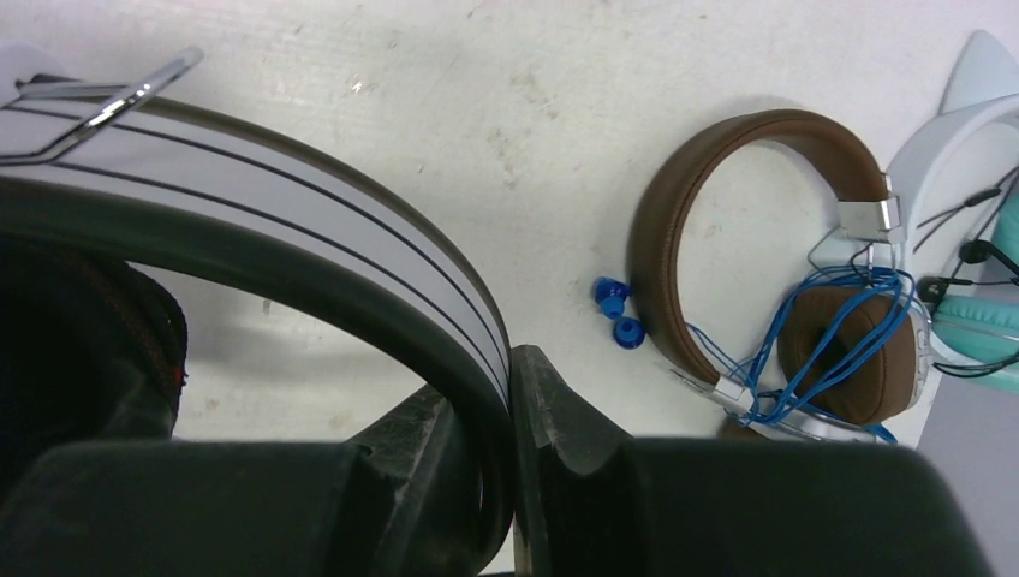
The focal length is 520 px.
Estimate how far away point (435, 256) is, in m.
0.101
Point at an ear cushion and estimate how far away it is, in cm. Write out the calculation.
Location: (975, 313)
Endpoints: (972, 358), (981, 299)
Size in pixels = √((981 - 972)² + (358 - 299)²) = 60 px
True size ≈ 3.8 cm
Depth = focal length × true size / size in pixels = 520 × 3.8 / 60 = 32.9 cm
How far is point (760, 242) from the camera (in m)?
0.302
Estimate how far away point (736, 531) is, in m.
0.030
